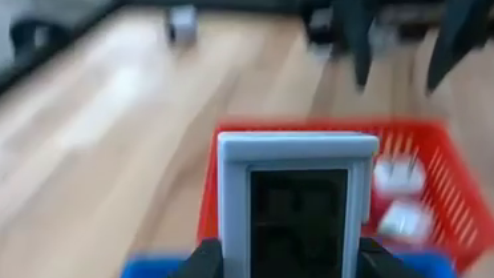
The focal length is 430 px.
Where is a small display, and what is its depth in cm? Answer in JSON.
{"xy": [299, 197], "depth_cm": 9.3}
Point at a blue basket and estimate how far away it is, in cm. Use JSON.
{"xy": [148, 270], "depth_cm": 20.6}
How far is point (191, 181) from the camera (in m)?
0.339
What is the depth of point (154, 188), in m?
0.334
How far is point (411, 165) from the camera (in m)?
0.286
